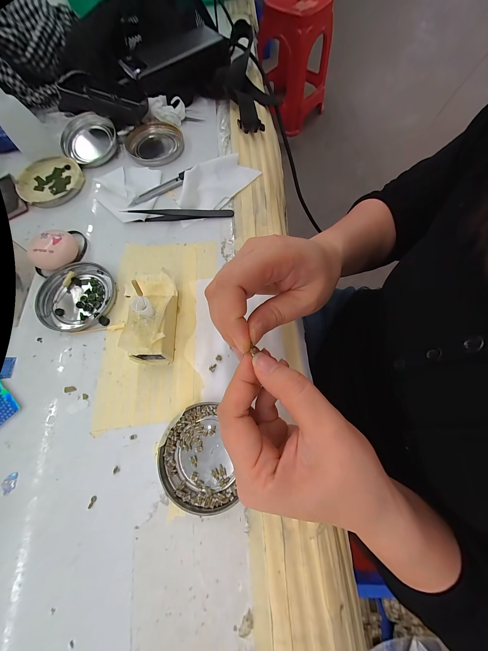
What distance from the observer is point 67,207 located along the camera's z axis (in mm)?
297

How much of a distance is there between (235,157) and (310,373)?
28.3cm

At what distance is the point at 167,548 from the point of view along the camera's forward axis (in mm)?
177

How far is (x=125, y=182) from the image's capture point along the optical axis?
29.4cm

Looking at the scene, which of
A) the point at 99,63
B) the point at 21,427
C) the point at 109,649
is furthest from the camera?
the point at 99,63

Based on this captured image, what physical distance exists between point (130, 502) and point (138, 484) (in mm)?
13

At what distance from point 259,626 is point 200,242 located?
1.080 feet

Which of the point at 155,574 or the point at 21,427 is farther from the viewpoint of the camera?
the point at 21,427

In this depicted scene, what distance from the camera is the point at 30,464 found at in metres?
0.20

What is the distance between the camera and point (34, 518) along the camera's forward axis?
0.18 metres

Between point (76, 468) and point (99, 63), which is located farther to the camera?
point (99, 63)

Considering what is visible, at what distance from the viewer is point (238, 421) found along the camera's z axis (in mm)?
128

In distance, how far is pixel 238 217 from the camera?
0.28 meters

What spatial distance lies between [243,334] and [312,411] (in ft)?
0.18

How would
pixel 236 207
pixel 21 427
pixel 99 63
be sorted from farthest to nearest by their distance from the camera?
pixel 99 63 → pixel 236 207 → pixel 21 427

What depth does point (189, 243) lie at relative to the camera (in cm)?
26.9

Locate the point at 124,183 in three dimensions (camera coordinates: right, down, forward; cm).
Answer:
(-15.2, -18.1, 29.2)

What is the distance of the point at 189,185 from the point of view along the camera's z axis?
278 mm

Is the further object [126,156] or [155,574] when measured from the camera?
[126,156]

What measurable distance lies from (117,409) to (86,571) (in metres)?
0.12

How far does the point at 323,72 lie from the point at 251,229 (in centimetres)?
204.4

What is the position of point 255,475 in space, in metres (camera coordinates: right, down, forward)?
(0.006, 0.078, 0.119)

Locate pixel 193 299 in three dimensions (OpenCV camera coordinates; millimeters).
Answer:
(-54, -28, 245)
